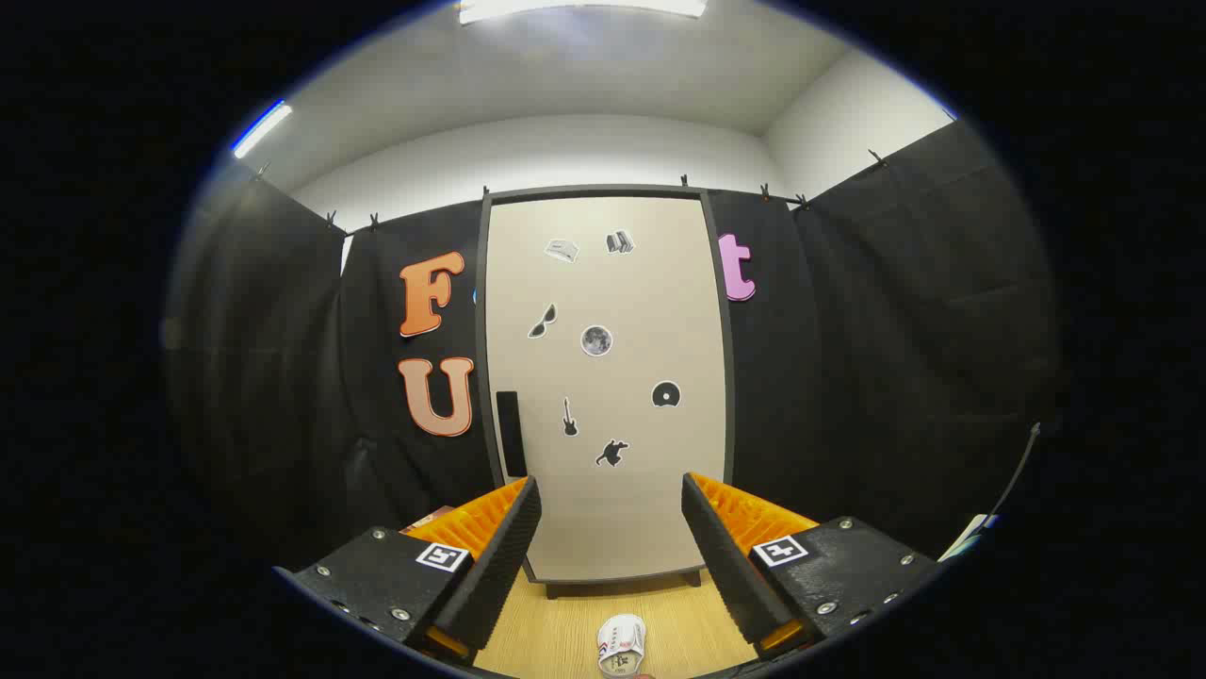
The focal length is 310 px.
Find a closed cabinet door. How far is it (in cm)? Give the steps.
Location: (608, 377)
Edge pixels: (491, 391), (728, 384)
Apparent size = √((728 - 491)² + (391 - 384)²) = 237 px
True size ≈ 34.1 cm
Distance from the camera = focal length × true size / apparent size = 310 × 34.1 / 237 = 44.6 cm
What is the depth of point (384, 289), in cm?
89.2
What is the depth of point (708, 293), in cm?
44.0
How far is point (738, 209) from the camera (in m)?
1.02
